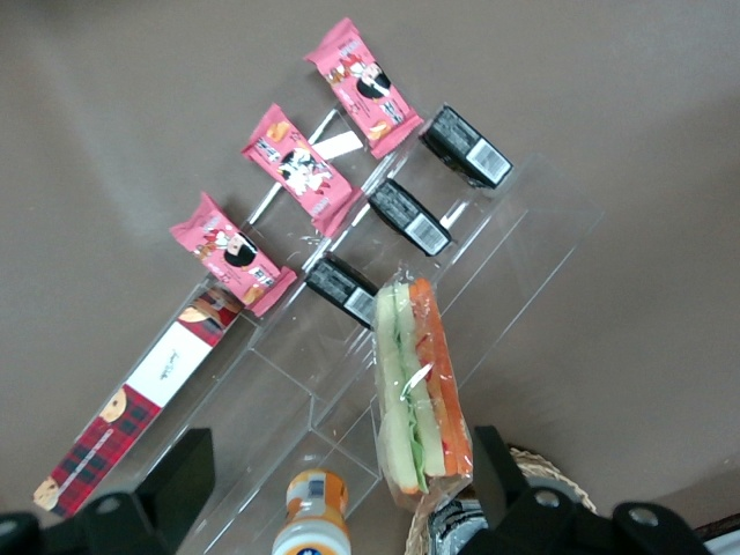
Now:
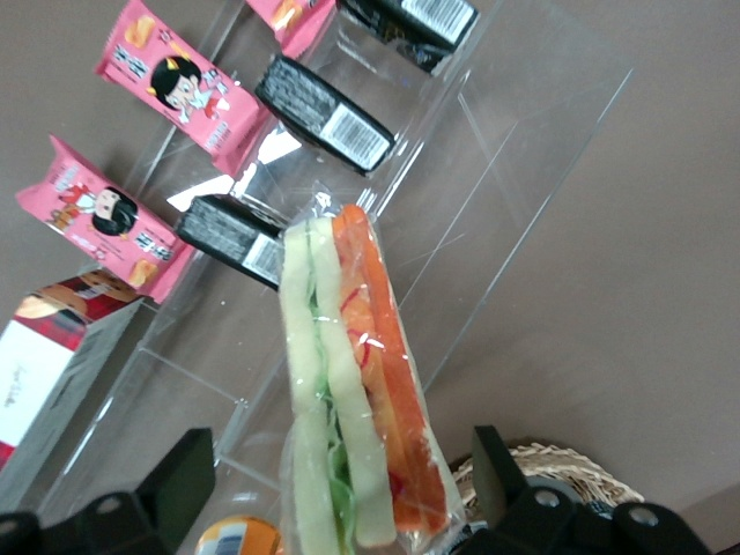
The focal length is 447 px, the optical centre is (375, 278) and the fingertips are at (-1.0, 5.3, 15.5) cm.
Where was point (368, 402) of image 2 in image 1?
[431, 402]
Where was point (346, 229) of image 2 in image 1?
[418, 294]
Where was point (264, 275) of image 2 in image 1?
[357, 314]
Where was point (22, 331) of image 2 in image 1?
[181, 329]
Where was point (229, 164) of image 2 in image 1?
[324, 225]
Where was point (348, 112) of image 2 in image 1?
[425, 218]
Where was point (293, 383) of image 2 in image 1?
[387, 387]
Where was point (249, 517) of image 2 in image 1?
[326, 470]
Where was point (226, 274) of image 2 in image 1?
[305, 300]
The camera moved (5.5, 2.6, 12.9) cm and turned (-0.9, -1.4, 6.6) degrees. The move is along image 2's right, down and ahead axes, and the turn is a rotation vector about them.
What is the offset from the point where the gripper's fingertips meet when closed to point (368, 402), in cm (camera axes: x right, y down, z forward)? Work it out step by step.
Match in image 1: (431, 402)
Lens distortion: small
Corrected for the turn = (431, 402) rotated by (0.9, 1.4, -6.6) degrees = (455, 387)
Shift in x = 455 - 368 = 87 px
Pixels from centre = 455 - 375 = 80 px
Depth = (focal length * move right - pixels from centre * move ahead) / shift = (447 * 5.5 - 80 * 12.9) / 87 = (2458.5 - 1032) / 87 = 1426.5 / 87 = 16.4 cm
Right of the camera = (x - centre x) * depth / focal length = (368 - 375) * 16.4 / 447 = -0.3 cm
Down from the camera = (y - centre y) * depth / focal length = (402 - 278) * 16.4 / 447 = 4.5 cm
Offset = (right, down, depth) - fingertips = (-0.3, 4.5, 16.4) - (-1.0, 5.3, 15.5) = (0.7, -0.8, 0.9) cm
Is that point where the fingertips would close? maybe
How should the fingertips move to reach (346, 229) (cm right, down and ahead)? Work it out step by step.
Match in image 1: (418, 294)
Lens distortion: small
Corrected for the turn = (418, 294) rotated by (0.9, 1.4, -6.6) degrees = (430, 281)
Shift in x = 430 - 346 = 84 px
Pixels from centre = 430 - 375 = 55 px
Depth = (focal length * move right - pixels from centre * move ahead) / shift = (447 * 5.5 - 55 * 12.9) / 84 = (2458.5 - 709.5) / 84 = 1749 / 84 = 20.8 cm
Right of the camera = (x - centre x) * depth / focal length = (346 - 375) * 20.8 / 447 = -1.3 cm
Down from the camera = (y - centre y) * depth / focal length = (229 - 278) * 20.8 / 447 = -2.3 cm
Offset = (right, down, depth) - fingertips = (-1.3, -2.3, 20.8) - (-1.0, 5.3, 15.5) = (-0.3, -7.6, 5.3) cm
Is that point where the fingertips would close? no
